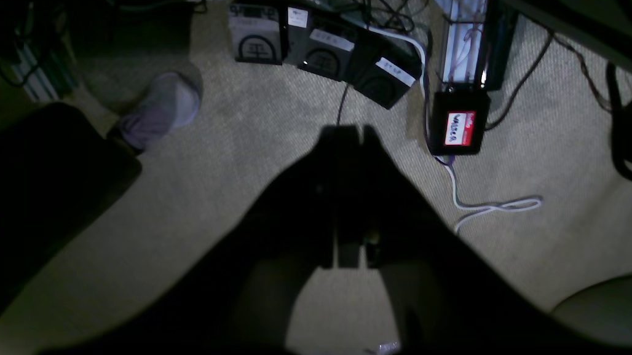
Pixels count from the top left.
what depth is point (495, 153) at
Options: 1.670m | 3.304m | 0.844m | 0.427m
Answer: 0.844m
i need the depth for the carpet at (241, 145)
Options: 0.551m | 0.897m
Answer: 0.897m
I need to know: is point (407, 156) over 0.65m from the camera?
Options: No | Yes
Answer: Yes
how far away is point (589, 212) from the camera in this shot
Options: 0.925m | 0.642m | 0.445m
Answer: 0.925m
